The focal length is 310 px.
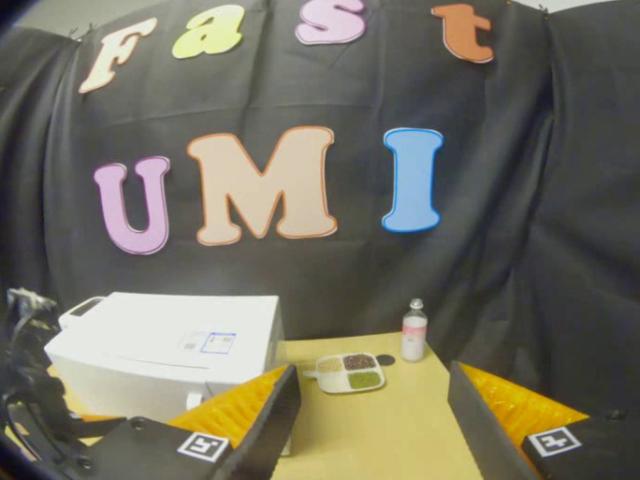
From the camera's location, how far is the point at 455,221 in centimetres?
75.5

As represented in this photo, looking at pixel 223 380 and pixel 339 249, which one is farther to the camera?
pixel 339 249

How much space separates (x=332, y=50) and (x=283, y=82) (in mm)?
168

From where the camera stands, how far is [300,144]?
27.21 inches

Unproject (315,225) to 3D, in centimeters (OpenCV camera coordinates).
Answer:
(-1.1, -4.0, 74.8)

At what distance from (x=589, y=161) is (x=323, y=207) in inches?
29.25

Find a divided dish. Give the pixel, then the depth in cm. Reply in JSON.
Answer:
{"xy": [350, 372], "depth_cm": 64.7}

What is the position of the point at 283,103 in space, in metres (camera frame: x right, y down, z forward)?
(-0.102, -0.383, 0.670)

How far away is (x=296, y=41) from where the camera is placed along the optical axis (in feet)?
2.08

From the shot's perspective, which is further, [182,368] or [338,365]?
[338,365]

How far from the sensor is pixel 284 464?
0.39m

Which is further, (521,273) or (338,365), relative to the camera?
(521,273)

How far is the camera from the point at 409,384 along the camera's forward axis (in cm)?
59.2

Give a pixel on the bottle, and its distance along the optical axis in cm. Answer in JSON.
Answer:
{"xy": [414, 332], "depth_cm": 65.7}

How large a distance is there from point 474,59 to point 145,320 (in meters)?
1.12

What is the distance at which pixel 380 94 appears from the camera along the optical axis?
2.192 ft

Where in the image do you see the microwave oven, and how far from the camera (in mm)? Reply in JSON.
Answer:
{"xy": [166, 354], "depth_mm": 383}

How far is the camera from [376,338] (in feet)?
2.68

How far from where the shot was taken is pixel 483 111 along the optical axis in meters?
0.69

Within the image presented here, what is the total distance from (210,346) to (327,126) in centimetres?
59.5
